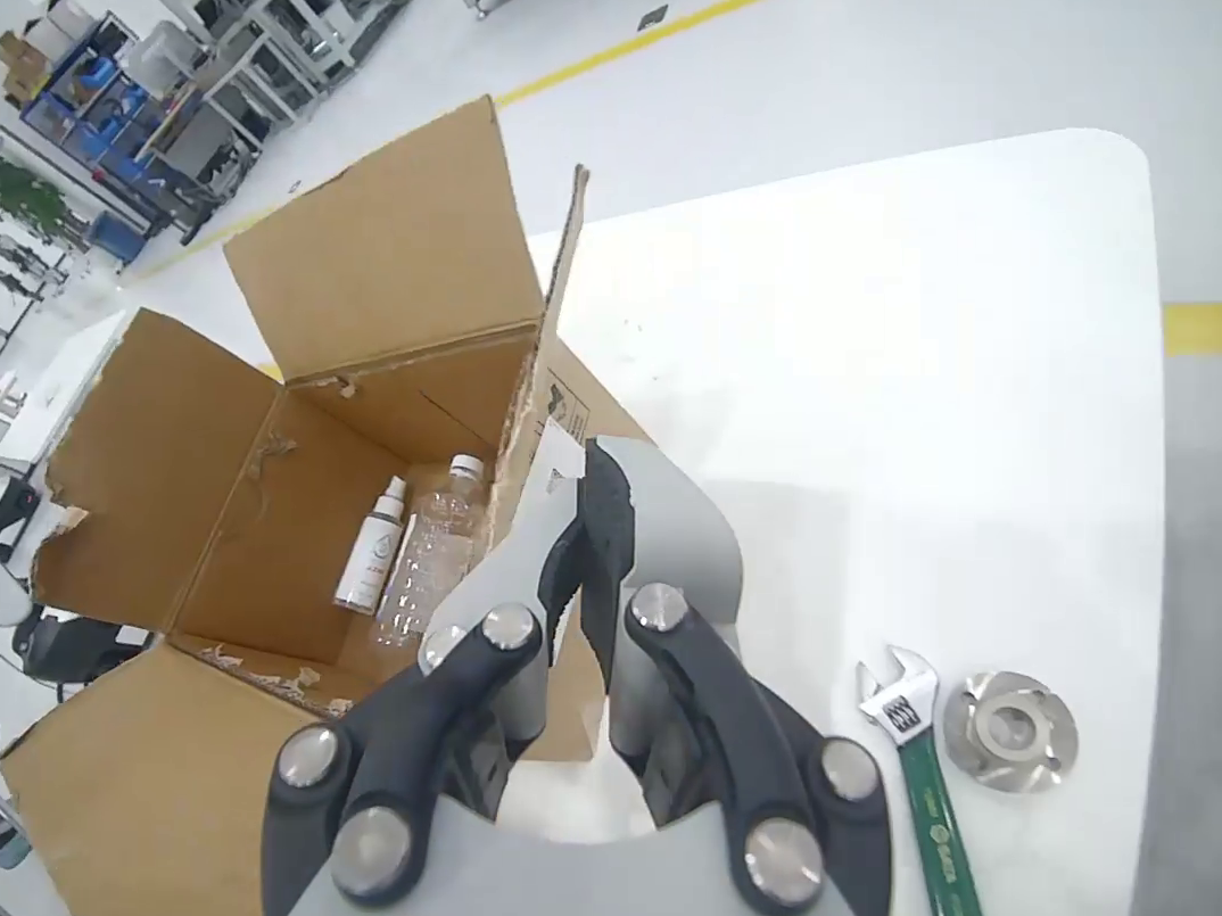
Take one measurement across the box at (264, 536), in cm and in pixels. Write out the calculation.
Real span ≈ 39.9 cm
Edges: (34, 843), (514, 205)
Span in the image = √((514 - 34)² + (843 - 205)²) = 798 px
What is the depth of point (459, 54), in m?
2.99
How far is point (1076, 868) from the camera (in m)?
0.22
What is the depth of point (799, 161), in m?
1.35
